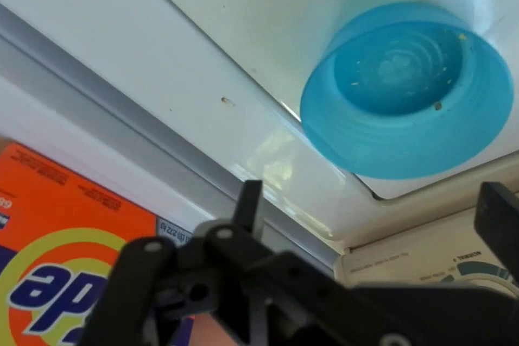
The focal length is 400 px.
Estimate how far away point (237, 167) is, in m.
0.349
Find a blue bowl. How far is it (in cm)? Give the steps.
Pixel: (404, 140)
Edge pixels: (336, 48), (478, 152)
Size in the image = √((478 - 336)² + (152 - 48)²) = 176 px
Actual size ≈ 11.9 cm
Depth = focal length × actual size / size in the image = 400 × 11.9 / 176 = 27.0 cm
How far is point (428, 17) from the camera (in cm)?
22.4
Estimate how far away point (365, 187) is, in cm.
36.1
